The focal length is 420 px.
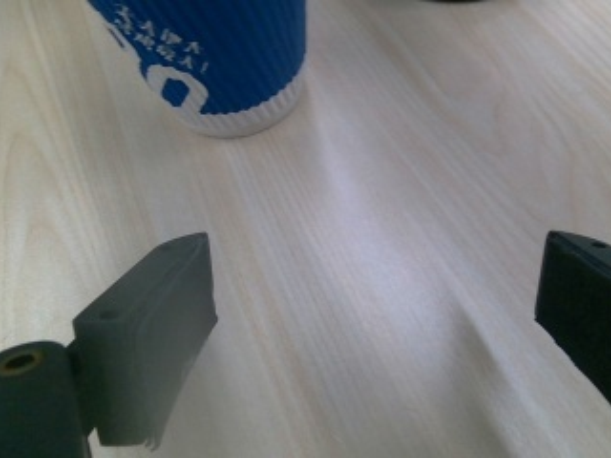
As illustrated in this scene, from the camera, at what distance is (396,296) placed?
13.1 cm

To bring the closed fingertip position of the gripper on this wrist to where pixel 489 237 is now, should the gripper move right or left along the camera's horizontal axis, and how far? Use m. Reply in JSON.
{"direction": "right", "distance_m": 0.045}

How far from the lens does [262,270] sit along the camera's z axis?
13.8 cm

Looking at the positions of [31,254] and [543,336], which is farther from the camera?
[31,254]

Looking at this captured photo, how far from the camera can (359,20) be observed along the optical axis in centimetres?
18.5

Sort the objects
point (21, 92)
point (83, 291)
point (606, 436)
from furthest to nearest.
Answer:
point (21, 92)
point (83, 291)
point (606, 436)

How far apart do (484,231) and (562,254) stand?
2.23 inches

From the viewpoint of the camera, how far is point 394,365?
122 mm

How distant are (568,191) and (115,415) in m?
0.150

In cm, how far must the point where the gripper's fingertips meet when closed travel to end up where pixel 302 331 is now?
3.6

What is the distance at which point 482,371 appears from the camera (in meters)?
0.119

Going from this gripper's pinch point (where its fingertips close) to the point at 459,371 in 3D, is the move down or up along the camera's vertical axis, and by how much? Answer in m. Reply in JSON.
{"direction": "down", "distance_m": 0.036}

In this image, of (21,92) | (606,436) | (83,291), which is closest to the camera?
(606,436)

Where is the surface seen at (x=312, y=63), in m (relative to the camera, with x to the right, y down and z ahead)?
(0.003, -0.070, 0.176)

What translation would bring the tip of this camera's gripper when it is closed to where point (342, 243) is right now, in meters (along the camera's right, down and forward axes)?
(-0.005, -0.001, 0.029)

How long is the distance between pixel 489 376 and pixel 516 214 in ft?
0.185

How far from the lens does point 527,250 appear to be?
0.133 m

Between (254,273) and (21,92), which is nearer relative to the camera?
(254,273)

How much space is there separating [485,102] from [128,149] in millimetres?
141

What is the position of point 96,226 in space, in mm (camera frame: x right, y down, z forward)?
(-73, -1, 150)

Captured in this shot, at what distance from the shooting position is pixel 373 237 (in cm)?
14.0

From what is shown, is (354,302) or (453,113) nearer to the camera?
(354,302)

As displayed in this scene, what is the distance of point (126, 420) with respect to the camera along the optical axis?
0.068 meters

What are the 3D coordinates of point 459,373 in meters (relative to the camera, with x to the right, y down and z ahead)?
(0.046, 0.043, 0.119)

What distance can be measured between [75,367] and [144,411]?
0.49 inches

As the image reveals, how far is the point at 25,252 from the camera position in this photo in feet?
0.486

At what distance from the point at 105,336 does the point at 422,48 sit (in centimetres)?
16.7
